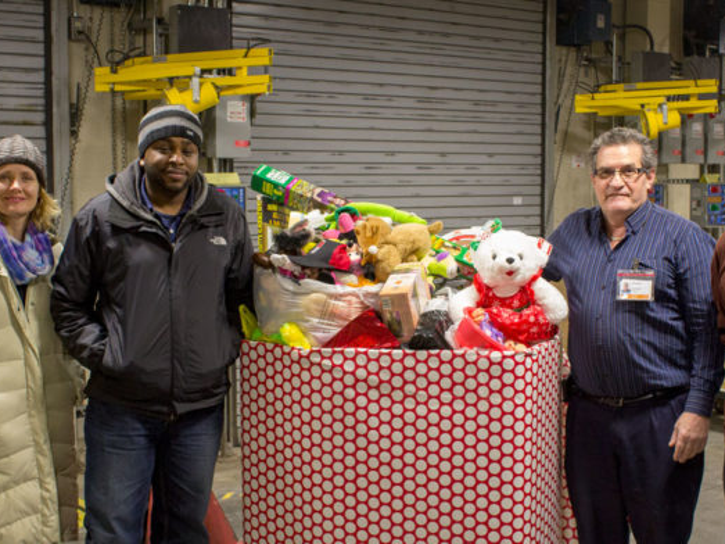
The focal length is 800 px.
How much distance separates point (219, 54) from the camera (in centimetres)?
451

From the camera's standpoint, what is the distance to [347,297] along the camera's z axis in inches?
95.8

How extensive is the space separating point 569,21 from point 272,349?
18.5 ft

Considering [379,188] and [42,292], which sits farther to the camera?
[379,188]

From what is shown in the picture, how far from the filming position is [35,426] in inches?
109

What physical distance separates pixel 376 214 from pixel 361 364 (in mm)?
671

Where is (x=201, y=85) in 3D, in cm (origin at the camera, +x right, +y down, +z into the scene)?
(-88, -102, 444)

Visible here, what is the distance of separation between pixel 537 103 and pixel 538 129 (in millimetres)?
233

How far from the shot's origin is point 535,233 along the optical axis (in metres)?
7.28

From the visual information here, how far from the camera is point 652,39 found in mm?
7241

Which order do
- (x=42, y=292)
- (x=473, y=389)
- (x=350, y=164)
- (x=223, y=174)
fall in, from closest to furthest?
(x=473, y=389) < (x=42, y=292) < (x=223, y=174) < (x=350, y=164)

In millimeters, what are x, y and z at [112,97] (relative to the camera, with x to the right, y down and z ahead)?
(-1569, -1096, 5118)

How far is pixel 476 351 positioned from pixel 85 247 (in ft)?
4.02

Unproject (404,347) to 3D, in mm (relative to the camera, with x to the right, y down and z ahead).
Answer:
(126, 228, 2417)

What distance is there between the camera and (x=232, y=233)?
261 centimetres

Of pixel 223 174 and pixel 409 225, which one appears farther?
pixel 223 174

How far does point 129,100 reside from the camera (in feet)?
17.0

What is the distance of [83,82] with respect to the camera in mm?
5015

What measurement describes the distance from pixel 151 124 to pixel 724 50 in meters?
6.74

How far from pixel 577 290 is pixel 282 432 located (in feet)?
3.33

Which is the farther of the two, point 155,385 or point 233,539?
point 233,539

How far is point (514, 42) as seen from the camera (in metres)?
6.92

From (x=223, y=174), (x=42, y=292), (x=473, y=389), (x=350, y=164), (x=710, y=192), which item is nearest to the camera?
(x=473, y=389)
